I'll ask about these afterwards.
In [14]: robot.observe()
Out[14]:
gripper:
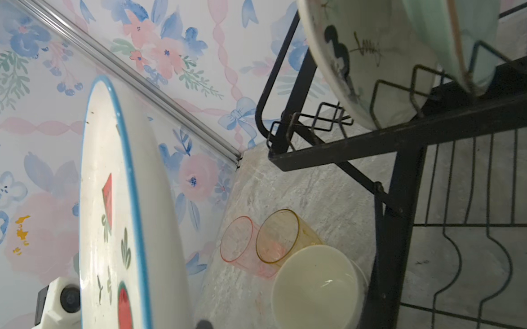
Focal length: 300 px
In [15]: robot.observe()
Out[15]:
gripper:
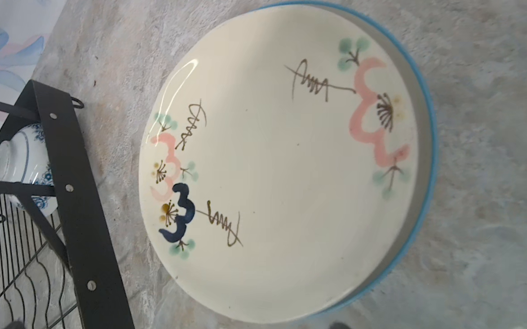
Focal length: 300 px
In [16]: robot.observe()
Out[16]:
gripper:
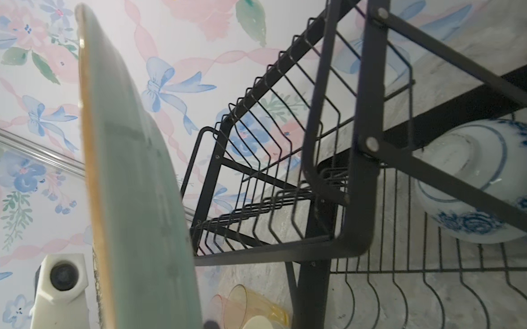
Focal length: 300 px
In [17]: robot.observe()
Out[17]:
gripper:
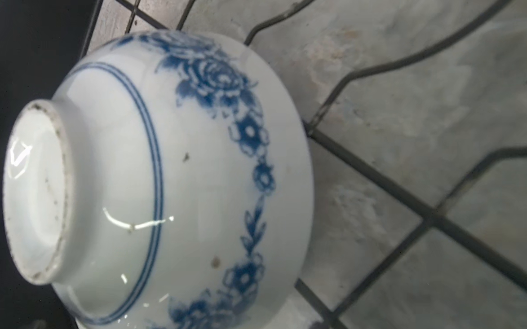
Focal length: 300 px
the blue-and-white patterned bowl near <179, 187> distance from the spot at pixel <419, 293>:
8.0 centimeters
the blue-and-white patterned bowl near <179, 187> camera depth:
7.0 centimeters
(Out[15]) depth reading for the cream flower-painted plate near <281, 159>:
22.2 centimeters
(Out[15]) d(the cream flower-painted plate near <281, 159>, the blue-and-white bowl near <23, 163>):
27.9 centimeters
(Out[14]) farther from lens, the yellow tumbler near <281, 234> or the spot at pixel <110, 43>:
the spot at pixel <110, 43>
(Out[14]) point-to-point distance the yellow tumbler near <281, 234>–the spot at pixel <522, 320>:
23.4 centimeters
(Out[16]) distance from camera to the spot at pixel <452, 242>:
40.1 centimeters
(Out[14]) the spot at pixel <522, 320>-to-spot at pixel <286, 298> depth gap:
6.4 centimeters
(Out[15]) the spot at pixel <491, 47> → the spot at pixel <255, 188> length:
14.2 centimeters
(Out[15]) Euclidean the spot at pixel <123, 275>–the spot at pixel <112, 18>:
30.1 centimeters
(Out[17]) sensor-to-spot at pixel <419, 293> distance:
10.6 centimeters
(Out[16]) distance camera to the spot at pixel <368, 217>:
17.5 centimeters
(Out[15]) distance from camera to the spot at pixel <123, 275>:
28.5 centimeters
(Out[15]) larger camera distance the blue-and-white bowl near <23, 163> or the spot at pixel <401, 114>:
the blue-and-white bowl near <23, 163>
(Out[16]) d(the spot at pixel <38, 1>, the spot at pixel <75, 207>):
52.8 centimeters
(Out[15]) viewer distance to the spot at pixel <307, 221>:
21.1 centimeters
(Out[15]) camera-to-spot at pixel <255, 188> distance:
22.5 centimeters
